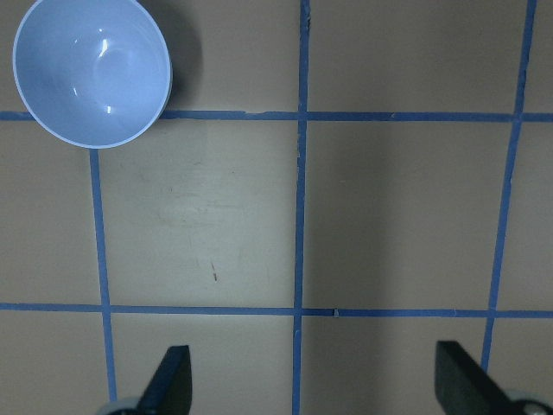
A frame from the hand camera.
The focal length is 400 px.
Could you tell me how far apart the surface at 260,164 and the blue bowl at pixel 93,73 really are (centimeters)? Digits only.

20.3

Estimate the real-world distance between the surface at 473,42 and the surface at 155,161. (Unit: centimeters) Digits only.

37.3

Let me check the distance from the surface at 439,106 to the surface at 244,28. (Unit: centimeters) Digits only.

23.0

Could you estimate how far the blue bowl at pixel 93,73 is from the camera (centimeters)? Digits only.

42.9

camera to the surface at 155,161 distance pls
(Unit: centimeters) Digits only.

46.0

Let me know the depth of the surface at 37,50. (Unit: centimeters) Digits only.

38.8

